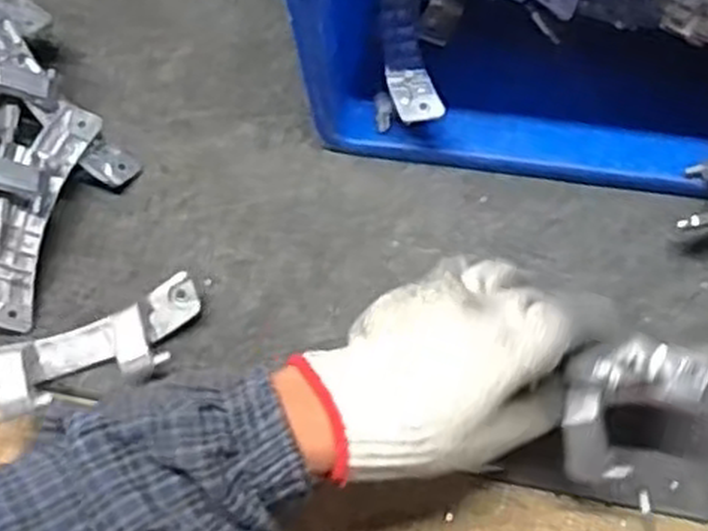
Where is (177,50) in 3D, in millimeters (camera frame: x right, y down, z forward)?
(-138, -169, 681)

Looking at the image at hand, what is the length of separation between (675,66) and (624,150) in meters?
0.12

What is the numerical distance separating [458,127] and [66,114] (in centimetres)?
27.1

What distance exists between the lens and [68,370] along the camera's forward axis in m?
0.56

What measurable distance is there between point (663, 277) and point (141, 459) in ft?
1.17

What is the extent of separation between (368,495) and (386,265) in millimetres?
157

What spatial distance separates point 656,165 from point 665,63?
125mm

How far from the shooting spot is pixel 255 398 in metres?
0.41

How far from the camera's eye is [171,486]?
38.8cm

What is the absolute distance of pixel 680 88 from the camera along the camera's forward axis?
658mm

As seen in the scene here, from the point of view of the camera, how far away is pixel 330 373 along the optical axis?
41.7cm

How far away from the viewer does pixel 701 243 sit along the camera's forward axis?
22.54 inches

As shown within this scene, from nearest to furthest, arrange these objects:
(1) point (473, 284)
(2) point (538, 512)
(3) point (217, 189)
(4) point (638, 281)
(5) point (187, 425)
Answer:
(5) point (187, 425)
(1) point (473, 284)
(2) point (538, 512)
(4) point (638, 281)
(3) point (217, 189)

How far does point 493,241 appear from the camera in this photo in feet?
1.93

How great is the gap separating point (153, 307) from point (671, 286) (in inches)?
13.33

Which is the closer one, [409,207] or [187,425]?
[187,425]

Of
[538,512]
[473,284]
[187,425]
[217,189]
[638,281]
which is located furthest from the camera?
[217,189]

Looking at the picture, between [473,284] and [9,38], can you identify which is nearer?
[473,284]

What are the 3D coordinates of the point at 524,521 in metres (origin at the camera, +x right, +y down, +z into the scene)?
(0.100, 0.150, 0.502)

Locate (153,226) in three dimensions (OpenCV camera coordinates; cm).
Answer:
(-14.1, -2.8, 61.5)

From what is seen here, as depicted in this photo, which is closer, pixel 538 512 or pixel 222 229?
pixel 538 512

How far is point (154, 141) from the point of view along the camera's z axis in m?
0.64

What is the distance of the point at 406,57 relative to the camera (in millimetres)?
579
